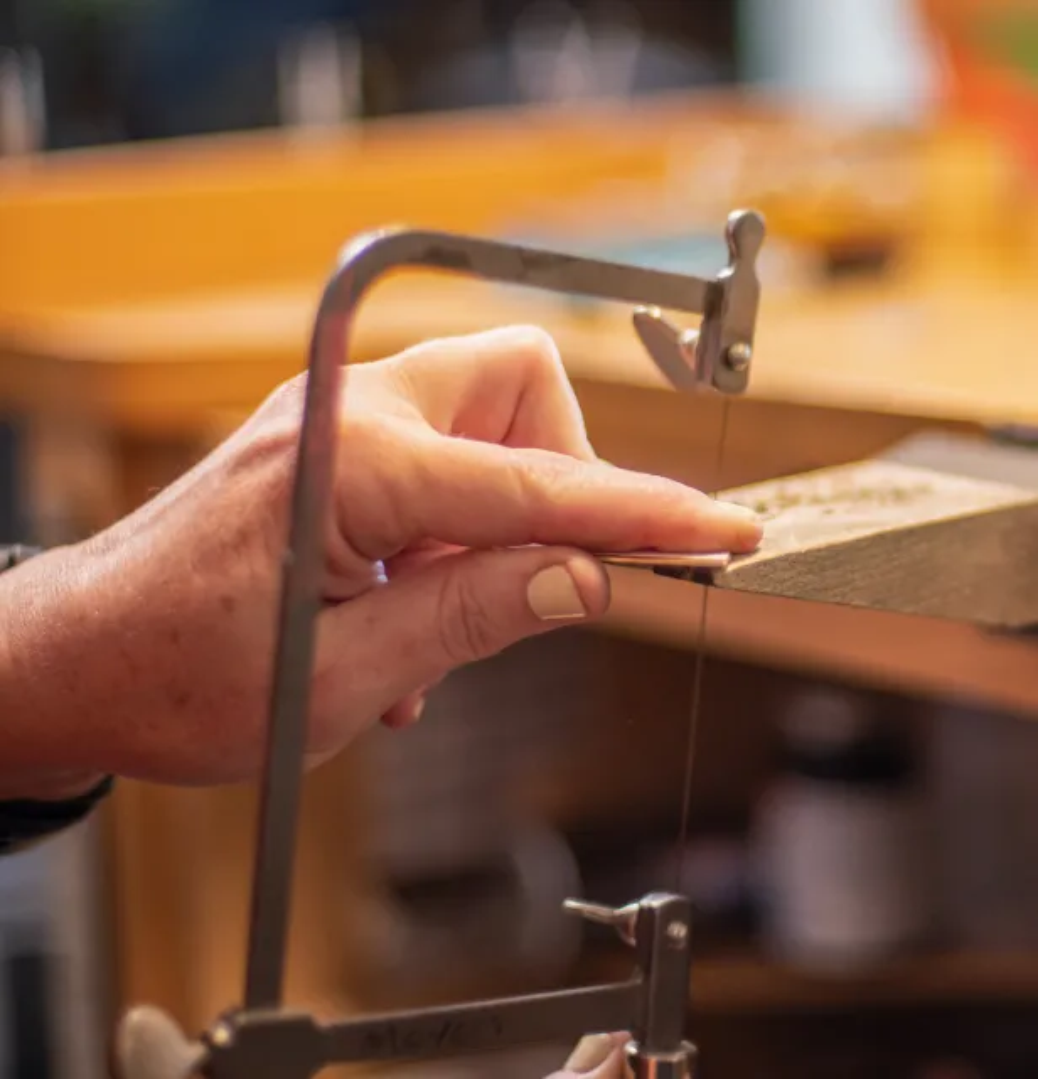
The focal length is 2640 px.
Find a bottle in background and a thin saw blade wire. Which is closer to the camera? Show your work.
Bottle in background: pixel (843, 838), depth ~ 122.5 cm
Thin saw blade wire: pixel (696, 681), depth ~ 60.7 cm
Compare the depths: 60.7 < 122.5
Closer to the camera: thin saw blade wire
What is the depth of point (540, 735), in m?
1.330
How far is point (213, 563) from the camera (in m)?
0.496
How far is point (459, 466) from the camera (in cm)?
47.8
